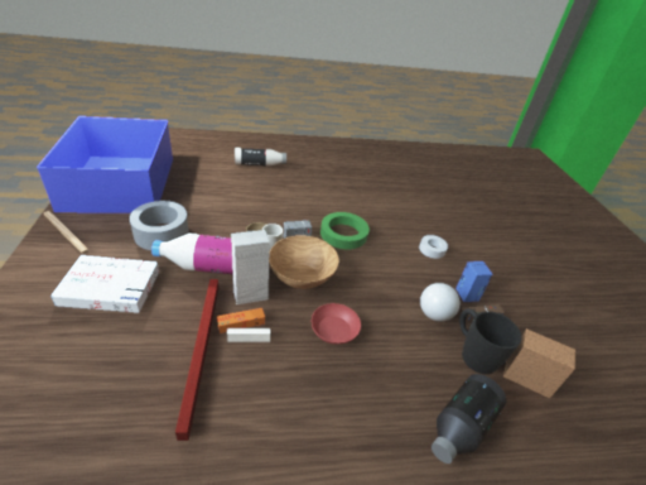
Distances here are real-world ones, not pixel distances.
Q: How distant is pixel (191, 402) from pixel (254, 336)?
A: 144 mm.
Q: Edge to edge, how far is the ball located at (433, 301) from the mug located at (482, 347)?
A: 10 mm.
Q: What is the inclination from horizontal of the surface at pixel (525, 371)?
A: 90°.
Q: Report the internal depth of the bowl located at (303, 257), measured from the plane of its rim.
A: 50 mm.
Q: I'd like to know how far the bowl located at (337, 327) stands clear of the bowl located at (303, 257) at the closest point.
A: 38 mm.
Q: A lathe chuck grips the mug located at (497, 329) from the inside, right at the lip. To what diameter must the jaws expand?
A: 69 mm.
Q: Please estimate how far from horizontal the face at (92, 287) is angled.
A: 0°.
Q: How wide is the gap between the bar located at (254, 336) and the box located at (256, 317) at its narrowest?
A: 10 mm.
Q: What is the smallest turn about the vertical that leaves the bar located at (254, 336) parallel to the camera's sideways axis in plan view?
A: 5°.
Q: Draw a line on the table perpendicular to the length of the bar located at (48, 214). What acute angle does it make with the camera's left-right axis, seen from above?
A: 54°.
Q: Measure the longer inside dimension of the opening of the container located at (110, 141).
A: 253 mm.
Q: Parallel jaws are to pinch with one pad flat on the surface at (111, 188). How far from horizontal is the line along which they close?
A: 0°.
